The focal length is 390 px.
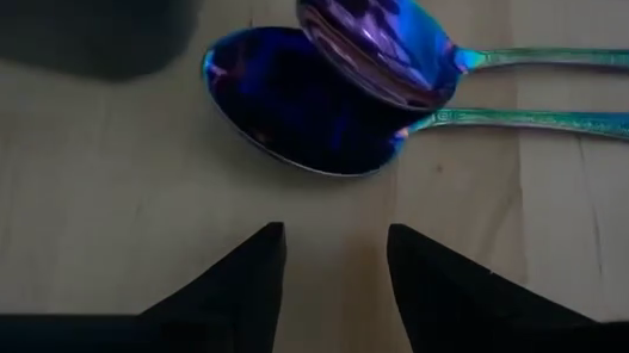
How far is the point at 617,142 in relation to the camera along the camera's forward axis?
0.143 meters

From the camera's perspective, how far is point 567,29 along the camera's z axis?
151mm

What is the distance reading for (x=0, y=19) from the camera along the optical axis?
10.3cm

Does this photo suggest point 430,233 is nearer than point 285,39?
No

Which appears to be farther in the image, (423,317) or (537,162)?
(537,162)

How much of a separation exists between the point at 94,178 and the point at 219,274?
0.053 meters

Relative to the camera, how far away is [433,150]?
0.125m

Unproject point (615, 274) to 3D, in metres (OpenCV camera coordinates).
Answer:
(0.100, 0.033, 0.130)

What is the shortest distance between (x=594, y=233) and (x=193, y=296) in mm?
134

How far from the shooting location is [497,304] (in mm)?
63

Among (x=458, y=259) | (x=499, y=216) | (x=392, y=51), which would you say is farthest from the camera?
(x=499, y=216)

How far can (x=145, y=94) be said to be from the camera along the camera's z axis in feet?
0.356

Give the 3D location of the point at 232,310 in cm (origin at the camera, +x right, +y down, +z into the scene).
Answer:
(-1.3, 2.1, 6.0)

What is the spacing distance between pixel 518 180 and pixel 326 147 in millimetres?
73

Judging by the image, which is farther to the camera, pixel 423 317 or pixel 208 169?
pixel 208 169

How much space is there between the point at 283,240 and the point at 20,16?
9.6 cm

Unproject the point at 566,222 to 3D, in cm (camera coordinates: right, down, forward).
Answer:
(8.4, 1.5, 13.1)

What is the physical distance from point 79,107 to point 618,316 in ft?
0.583

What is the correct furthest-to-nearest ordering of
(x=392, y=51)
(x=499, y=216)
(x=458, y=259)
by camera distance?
(x=499, y=216) → (x=392, y=51) → (x=458, y=259)

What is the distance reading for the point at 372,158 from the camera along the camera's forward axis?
105mm

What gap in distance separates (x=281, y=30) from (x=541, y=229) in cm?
10.4

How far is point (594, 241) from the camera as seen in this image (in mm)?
131

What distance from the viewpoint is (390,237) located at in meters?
0.102
